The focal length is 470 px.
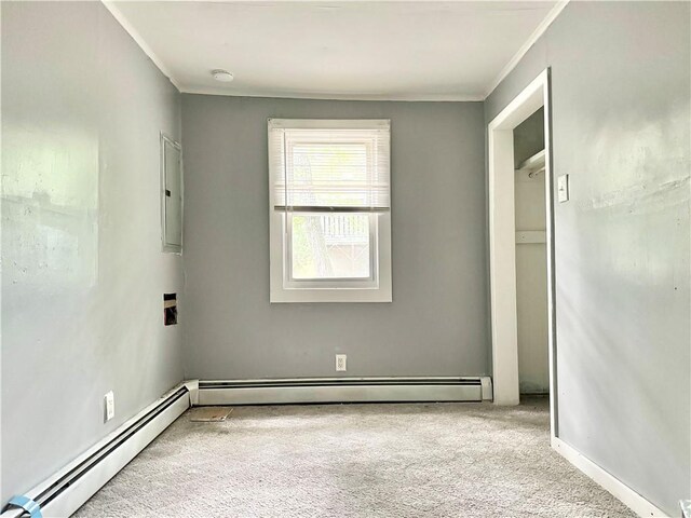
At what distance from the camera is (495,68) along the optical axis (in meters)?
2.91

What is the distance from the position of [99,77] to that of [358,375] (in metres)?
2.36

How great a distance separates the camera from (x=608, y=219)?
1846mm

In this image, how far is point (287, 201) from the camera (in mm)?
3289

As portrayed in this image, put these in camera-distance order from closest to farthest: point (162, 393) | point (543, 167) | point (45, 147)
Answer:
point (45, 147), point (162, 393), point (543, 167)

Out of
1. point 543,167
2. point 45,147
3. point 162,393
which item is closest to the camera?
point 45,147

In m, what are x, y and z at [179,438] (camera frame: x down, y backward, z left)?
(0.98, -2.55, 0.90)

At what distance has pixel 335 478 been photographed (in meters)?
2.01

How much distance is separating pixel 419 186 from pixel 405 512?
222cm

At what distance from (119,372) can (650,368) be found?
87.6 inches

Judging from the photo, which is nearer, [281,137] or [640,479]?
[640,479]

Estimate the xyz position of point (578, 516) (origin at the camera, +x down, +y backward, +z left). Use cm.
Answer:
(92, -169, -83)

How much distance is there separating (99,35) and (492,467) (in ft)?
8.59

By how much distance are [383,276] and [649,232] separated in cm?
189

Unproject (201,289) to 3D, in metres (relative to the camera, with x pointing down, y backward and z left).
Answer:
(0.21, -3.27, 1.00)

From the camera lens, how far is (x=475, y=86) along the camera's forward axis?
3.21m

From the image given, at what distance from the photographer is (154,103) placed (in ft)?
9.12

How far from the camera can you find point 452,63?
2.83 metres

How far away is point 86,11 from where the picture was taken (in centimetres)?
197

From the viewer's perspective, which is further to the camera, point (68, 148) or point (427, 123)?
point (427, 123)

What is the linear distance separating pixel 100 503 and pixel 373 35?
8.13ft

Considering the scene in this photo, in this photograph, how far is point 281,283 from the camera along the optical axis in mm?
3283

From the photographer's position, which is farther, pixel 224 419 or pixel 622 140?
pixel 224 419
